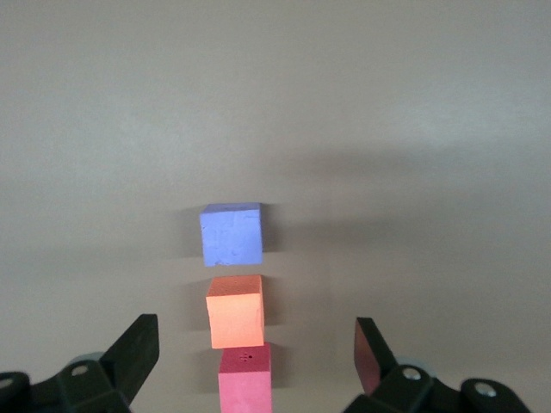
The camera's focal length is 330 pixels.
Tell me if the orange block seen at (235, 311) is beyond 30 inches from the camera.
no
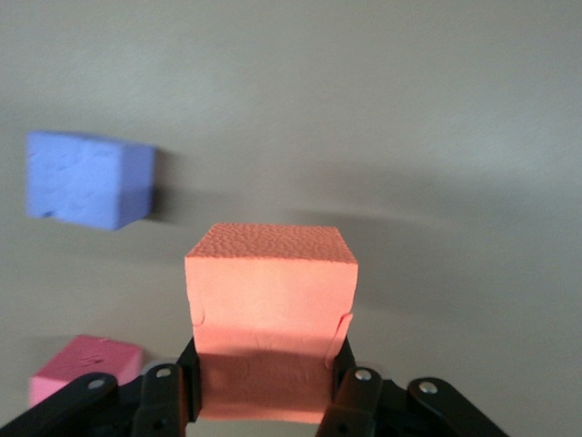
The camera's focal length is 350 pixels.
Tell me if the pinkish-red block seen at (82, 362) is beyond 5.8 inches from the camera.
yes
